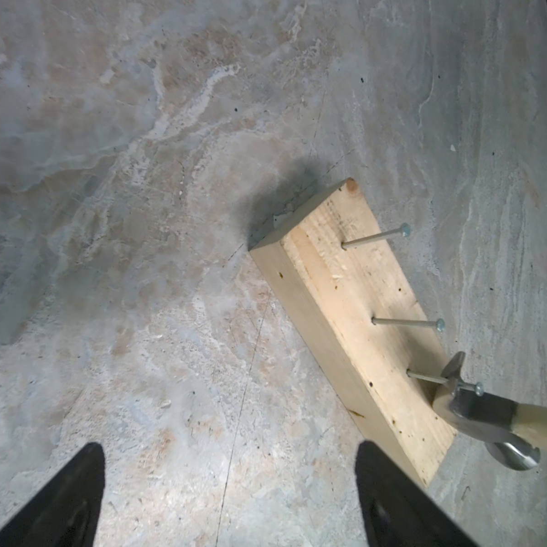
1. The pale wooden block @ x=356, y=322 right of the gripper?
Yep.
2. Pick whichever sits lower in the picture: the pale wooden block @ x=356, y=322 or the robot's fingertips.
The robot's fingertips.
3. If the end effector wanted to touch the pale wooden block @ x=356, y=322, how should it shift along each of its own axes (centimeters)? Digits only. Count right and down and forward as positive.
(8.4, 2.8, 10.7)
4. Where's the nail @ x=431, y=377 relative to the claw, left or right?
right
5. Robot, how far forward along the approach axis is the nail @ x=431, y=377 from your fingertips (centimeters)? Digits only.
9.9
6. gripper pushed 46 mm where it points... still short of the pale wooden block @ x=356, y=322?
Yep.
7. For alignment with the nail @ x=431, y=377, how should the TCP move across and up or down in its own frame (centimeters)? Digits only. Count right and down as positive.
(14.1, 6.5)
